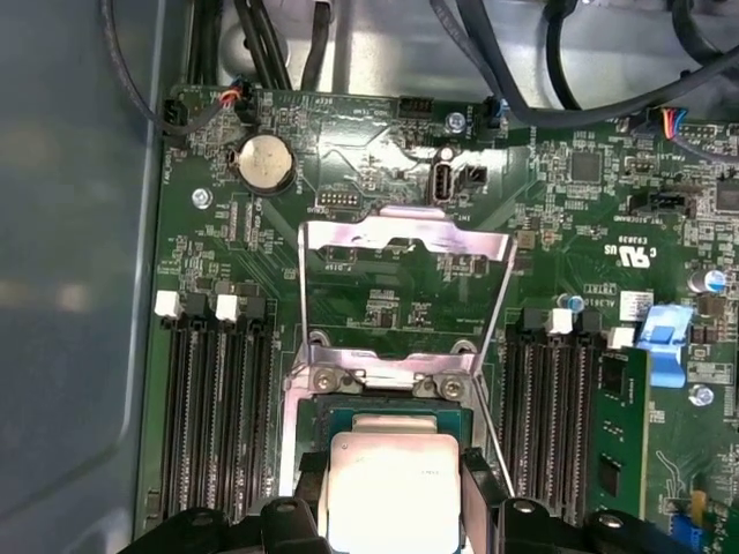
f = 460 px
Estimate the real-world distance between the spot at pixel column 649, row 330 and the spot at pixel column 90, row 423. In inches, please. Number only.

7.7

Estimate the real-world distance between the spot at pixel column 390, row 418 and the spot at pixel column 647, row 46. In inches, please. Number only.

7.4

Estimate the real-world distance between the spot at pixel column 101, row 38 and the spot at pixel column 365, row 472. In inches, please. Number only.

6.1

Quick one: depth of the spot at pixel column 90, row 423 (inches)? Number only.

5.6

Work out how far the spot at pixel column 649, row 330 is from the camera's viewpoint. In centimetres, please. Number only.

16.9

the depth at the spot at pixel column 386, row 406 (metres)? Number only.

0.153

